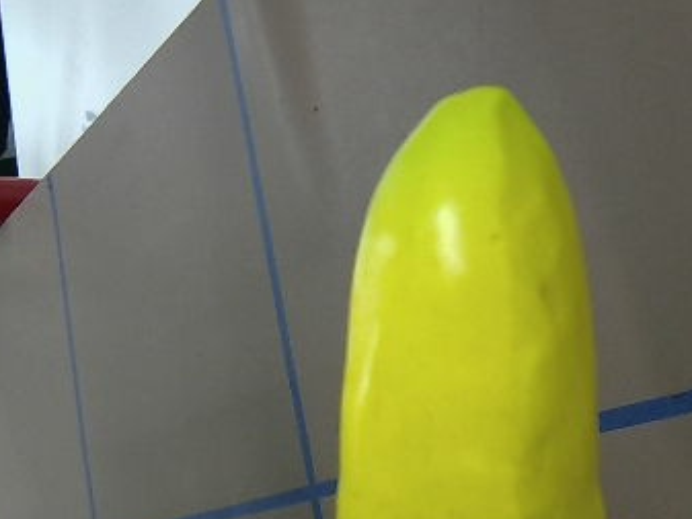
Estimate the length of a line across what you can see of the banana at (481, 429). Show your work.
Actual size ≈ 3.7 cm
Endpoints: (341, 436), (596, 425)
Apparent size = √((596 - 341)² + (436 - 425)²) = 255 px
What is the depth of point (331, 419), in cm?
63.5
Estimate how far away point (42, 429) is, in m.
1.06
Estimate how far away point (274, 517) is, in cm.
69.1
